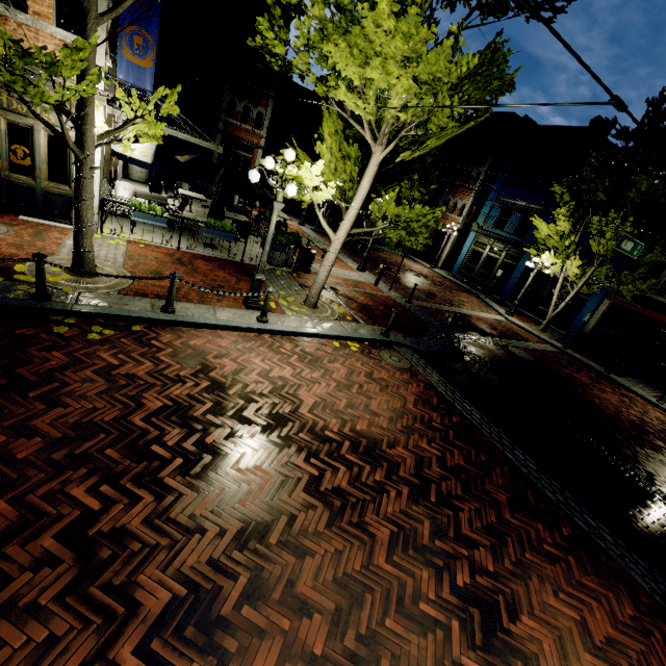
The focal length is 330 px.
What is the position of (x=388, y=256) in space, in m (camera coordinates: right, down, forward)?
(4.21, -5.79, 25.19)

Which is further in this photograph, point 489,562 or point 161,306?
point 161,306

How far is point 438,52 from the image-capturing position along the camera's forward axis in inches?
208

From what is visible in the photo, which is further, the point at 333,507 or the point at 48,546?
the point at 333,507

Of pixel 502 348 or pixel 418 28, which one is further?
pixel 502 348

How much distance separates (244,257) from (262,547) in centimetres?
1015

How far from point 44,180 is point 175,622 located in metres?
10.5

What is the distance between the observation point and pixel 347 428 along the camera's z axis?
567 cm

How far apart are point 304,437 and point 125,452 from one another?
2351 millimetres

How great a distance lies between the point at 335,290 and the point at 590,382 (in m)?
10.7

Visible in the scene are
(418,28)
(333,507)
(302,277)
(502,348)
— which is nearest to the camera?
(333,507)

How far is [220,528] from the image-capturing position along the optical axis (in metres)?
3.53

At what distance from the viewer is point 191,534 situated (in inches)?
133

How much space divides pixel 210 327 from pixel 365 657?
5.82m

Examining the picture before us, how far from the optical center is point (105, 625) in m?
2.59

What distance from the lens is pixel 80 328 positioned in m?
5.68

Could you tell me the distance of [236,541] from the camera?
3.46 metres

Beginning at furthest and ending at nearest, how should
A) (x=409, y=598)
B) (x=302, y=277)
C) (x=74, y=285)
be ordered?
(x=302, y=277)
(x=74, y=285)
(x=409, y=598)

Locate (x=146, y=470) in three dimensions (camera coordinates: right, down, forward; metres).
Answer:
(-2.14, 1.58, 3.81)

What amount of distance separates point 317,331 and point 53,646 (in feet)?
21.8

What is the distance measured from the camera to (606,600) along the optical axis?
14.2ft

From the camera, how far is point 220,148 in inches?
410

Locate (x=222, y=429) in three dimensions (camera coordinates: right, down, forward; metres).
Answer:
(-1.58, 1.37, 4.73)
